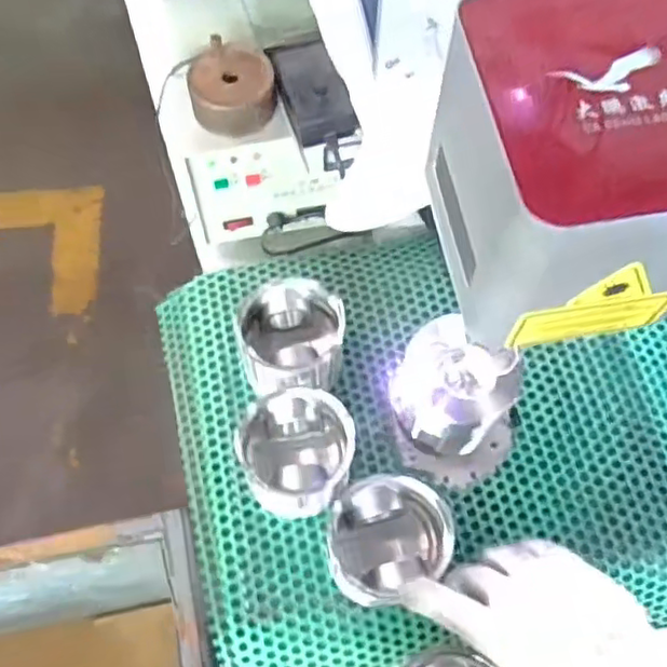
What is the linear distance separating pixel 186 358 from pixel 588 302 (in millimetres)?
446

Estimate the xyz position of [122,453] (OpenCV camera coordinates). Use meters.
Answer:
(-0.458, 0.261, 1.440)

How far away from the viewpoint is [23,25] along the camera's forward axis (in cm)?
213.4

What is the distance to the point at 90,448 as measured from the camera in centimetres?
143.0

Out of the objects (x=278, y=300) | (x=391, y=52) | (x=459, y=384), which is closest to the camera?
(x=391, y=52)

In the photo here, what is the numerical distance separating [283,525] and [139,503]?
957mm

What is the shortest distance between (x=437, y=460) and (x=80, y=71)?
2.030m

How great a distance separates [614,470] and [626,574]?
0.293ft

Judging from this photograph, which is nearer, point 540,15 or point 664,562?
point 540,15

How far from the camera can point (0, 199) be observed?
1.738 meters

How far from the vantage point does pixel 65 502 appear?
1.408 meters

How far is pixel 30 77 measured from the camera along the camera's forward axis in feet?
7.234

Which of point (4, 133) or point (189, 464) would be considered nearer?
point (189, 464)

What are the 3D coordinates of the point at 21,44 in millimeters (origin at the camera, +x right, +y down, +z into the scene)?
(-994, -915, 2167)

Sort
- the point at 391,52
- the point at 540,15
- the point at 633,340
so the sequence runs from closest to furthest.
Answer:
the point at 540,15
the point at 391,52
the point at 633,340

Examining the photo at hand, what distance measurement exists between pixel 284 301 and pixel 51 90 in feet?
6.504

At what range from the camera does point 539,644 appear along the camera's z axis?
0.386m

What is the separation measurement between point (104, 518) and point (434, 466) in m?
1.022

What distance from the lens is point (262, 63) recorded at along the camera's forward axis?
1.977ft

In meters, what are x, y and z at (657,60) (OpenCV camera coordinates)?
(0.124, -0.104, 0.274)

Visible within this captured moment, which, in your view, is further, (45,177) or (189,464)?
(45,177)

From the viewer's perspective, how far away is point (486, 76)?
0.872ft

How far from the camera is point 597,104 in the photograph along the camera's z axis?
10.40 inches
